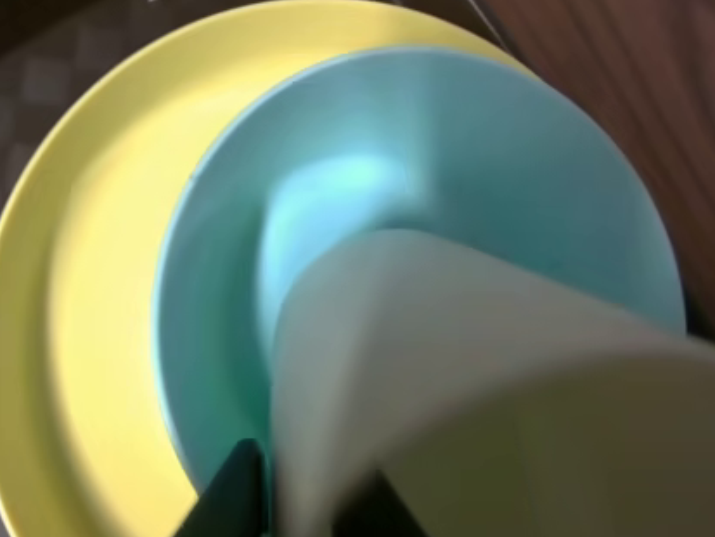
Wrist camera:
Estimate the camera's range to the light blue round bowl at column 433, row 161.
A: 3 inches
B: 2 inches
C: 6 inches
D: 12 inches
C
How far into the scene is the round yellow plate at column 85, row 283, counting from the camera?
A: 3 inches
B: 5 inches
B
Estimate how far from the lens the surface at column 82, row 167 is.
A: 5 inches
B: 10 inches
A
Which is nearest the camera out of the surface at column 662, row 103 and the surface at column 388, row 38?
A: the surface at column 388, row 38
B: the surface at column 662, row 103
A
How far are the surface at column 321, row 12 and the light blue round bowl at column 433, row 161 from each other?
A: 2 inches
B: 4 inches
A
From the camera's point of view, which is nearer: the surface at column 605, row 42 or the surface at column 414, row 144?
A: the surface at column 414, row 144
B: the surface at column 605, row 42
A
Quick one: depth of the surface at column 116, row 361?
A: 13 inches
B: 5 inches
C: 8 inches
B
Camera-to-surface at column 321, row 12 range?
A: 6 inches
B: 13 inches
A
